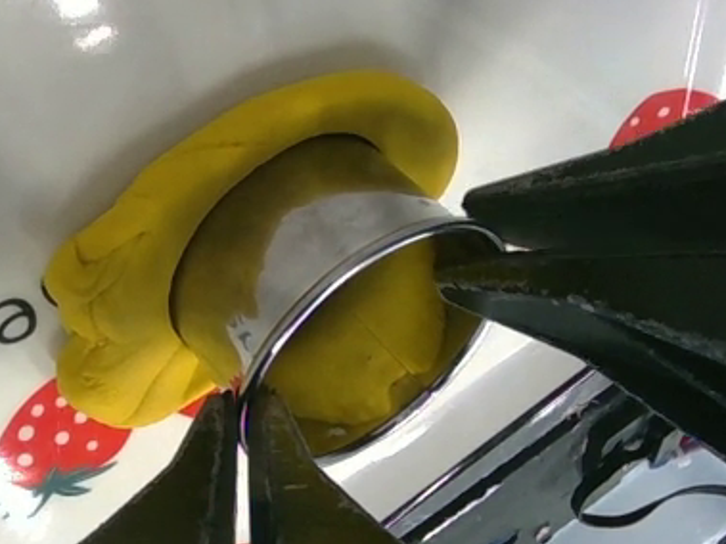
[request] What depth would a depth sensor at the camera report for point (x=234, y=200)? (in centimeters)
[reply] ~14.6 cm
[request] In this picture, how far from the camera is point (x=633, y=479)? (in centimeters)
[reply] ~44.4 cm
[request] I want to know how far point (x=378, y=58) is from point (x=560, y=2). (in centimeters)
[reply] ~4.8 cm
[request] Is point (x=135, y=71) less than 20 cm from the camera?
[reply] Yes
[request] Point (x=410, y=25) is how far from the camera? (in centimeters)
[reply] ~15.7 cm
[request] Estimate depth: point (x=560, y=2). (in centimeters)
[reply] ~18.1 cm
[request] Checking: how far is point (x=410, y=25) from point (x=633, y=479)? (in centimeters)
[reply] ~35.0 cm
[request] Please verify whether the lens is less than 7 cm from point (x=407, y=192).
[reply] No
